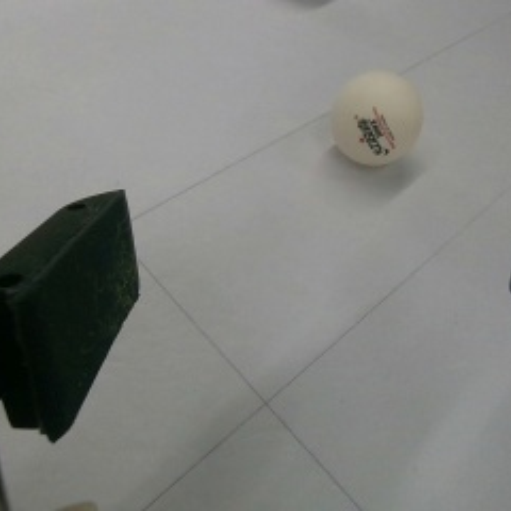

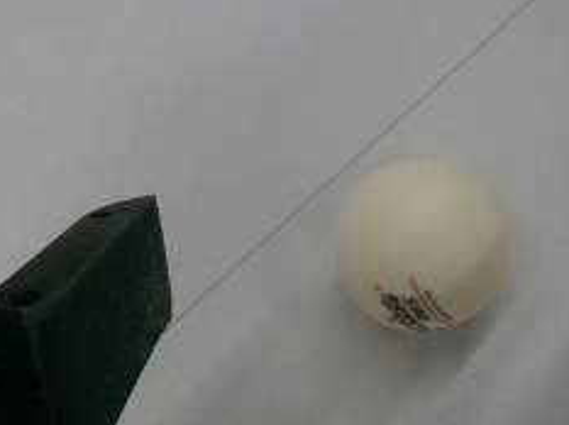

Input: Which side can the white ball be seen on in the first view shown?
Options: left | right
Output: right
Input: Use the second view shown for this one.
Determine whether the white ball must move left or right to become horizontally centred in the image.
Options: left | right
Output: left
